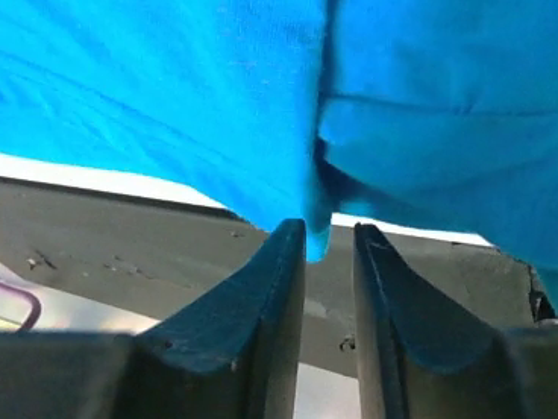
Measure point (x=460, y=73) to the blue hem at (x=161, y=140), straight line.
(1) 9.6cm (2) 13.4cm (3) 4.9cm (4) 6.8cm
Answer: 1
From this vantage point, how far off is the blue hem at (x=161, y=140)?
(1) 31.5cm (2) 17.2cm
Answer: 2
How far does point (x=229, y=49) lie from the point of view of this shot?
(1) 31.9cm (2) 51.0cm (3) 19.9cm (4) 12.4cm
Answer: 4
